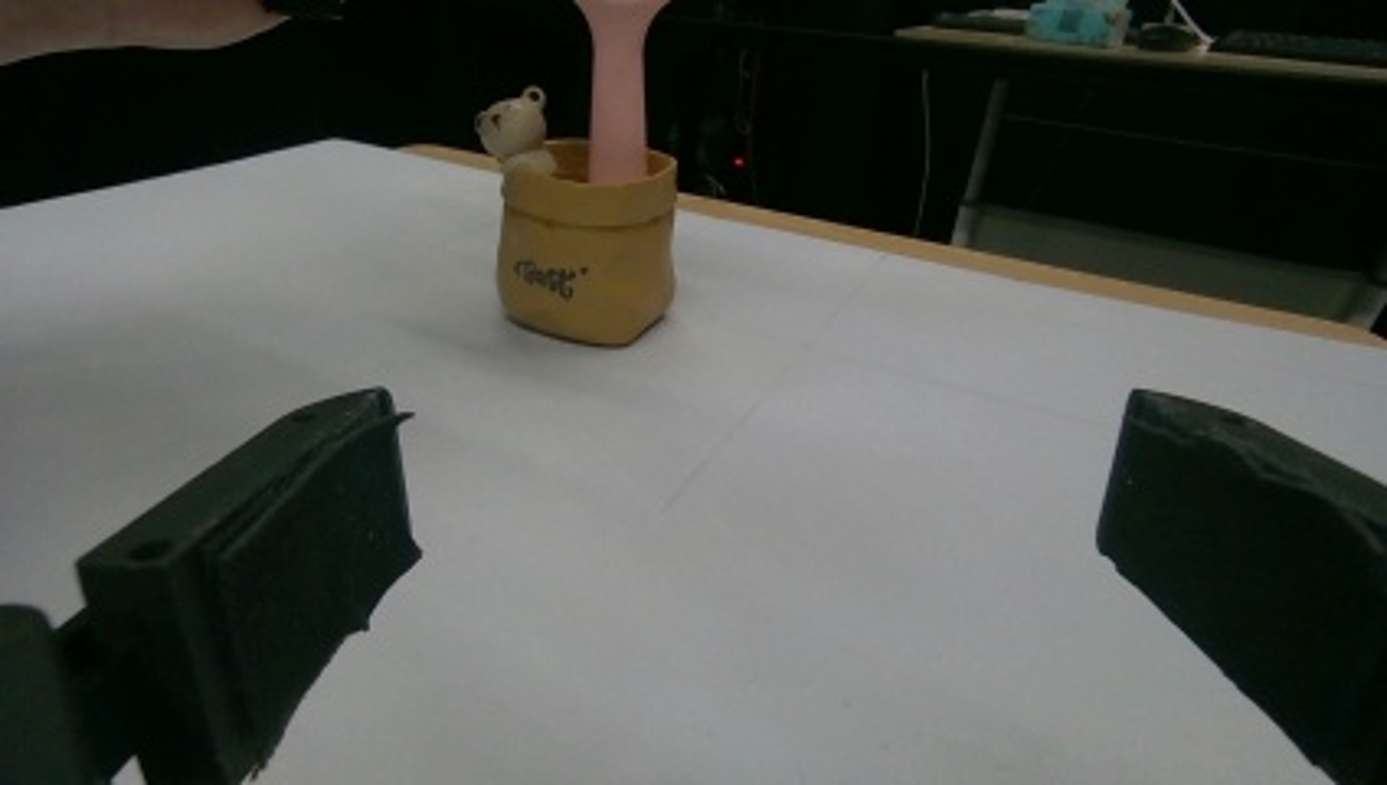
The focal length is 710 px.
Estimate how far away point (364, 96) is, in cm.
129.5
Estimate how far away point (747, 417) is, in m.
0.285
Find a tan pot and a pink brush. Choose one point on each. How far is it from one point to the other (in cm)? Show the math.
Tan pot: pixel (583, 266), depth ≈ 30.5 cm
Pink brush: pixel (623, 129), depth ≈ 30.7 cm
Difference in the image plane ≈ 6.2 cm
Depth difference = 30.7 - 30.5 = 0.2 cm
Straight-line distance = √(difference in the image plane² + depth difference²) = √(6.2² + 0.2²) = 6.2 cm
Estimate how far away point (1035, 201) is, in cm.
157.4
